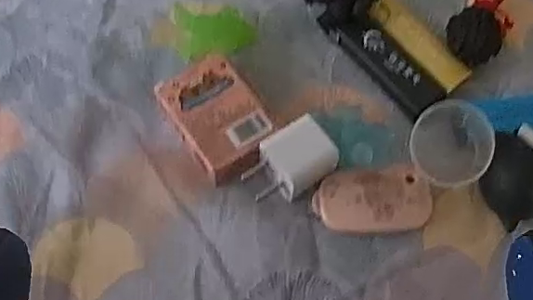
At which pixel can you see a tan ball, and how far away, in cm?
not in view
How much distance separates the camera from the white charger?
25.9 centimeters
Give a pixel on the pink box, and its distance along the optical axis in cm.
x=211, y=114, 27.8 centimeters
